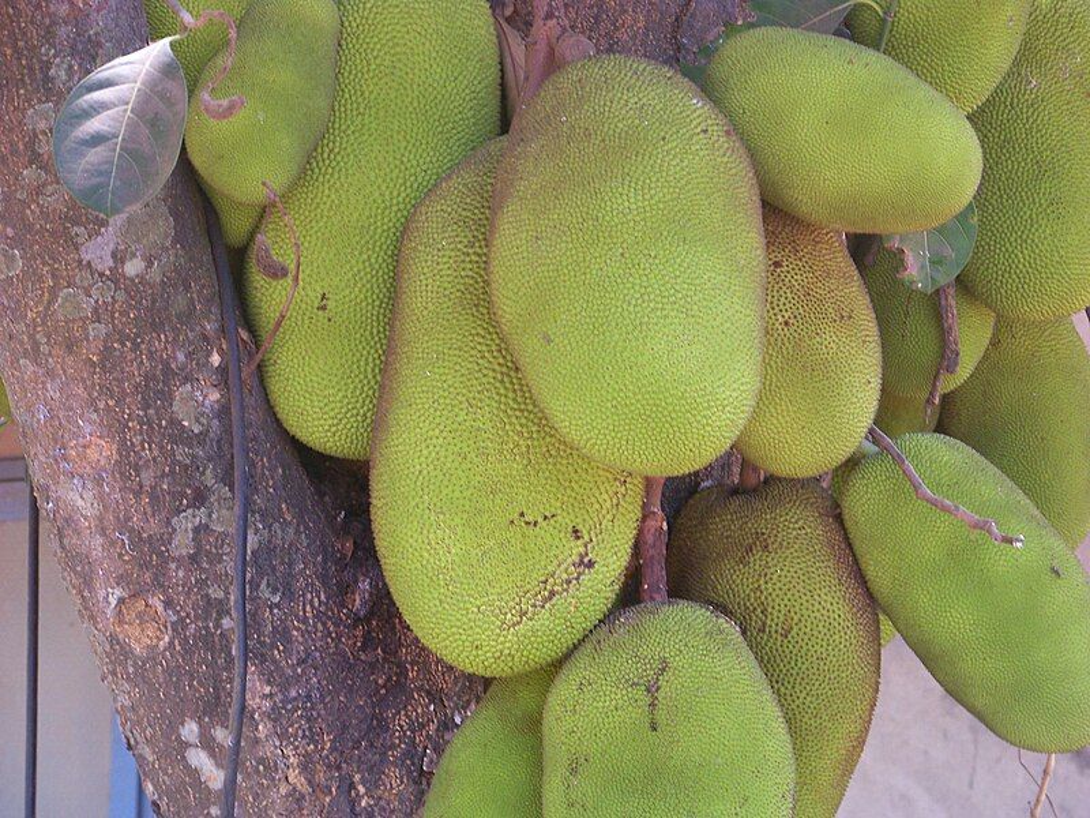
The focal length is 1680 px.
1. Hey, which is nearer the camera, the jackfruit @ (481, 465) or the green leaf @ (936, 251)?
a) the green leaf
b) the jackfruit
b) the jackfruit
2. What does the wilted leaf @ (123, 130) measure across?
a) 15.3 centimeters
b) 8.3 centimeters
b) 8.3 centimeters
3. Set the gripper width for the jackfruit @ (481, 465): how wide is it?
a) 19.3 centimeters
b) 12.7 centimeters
a) 19.3 centimeters
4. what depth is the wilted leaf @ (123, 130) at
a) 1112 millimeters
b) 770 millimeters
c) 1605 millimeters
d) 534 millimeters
a) 1112 millimeters
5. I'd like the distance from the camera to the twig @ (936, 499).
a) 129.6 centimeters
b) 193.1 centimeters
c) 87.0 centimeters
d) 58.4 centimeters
a) 129.6 centimeters
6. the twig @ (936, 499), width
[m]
0.008 meters.
